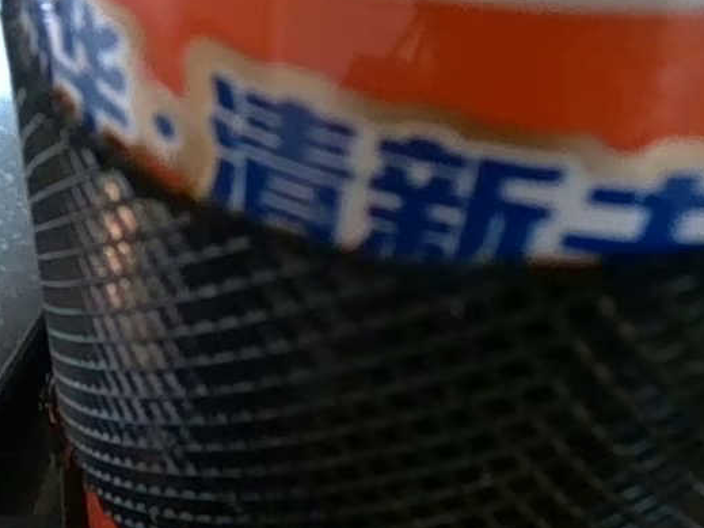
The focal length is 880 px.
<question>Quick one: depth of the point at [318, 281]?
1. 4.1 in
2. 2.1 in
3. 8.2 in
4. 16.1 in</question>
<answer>2. 2.1 in</answer>
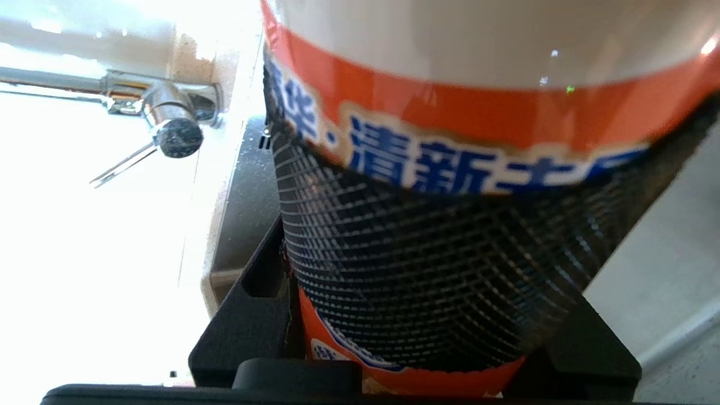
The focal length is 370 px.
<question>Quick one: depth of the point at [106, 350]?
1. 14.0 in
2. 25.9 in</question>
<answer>2. 25.9 in</answer>
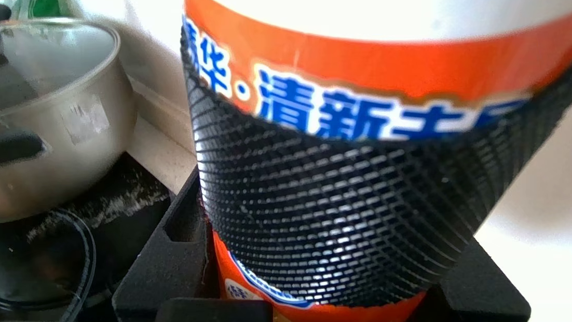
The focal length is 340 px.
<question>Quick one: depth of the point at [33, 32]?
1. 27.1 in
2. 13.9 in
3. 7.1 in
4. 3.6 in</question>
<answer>2. 13.9 in</answer>
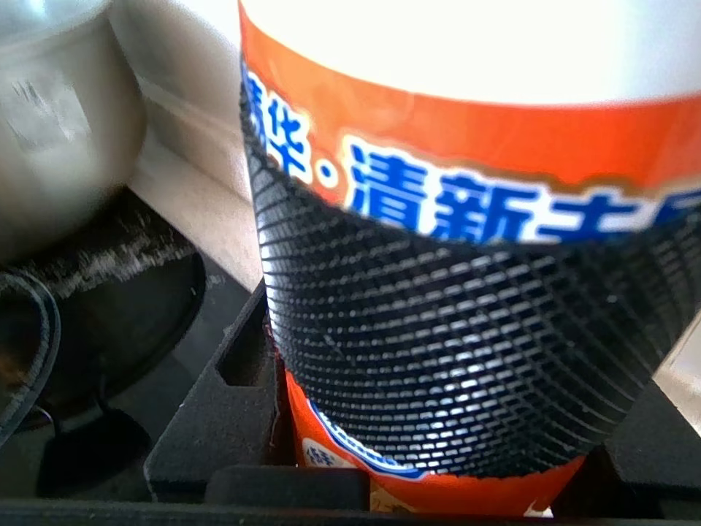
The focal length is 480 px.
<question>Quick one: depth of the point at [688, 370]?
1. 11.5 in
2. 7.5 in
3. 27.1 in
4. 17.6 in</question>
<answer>2. 7.5 in</answer>
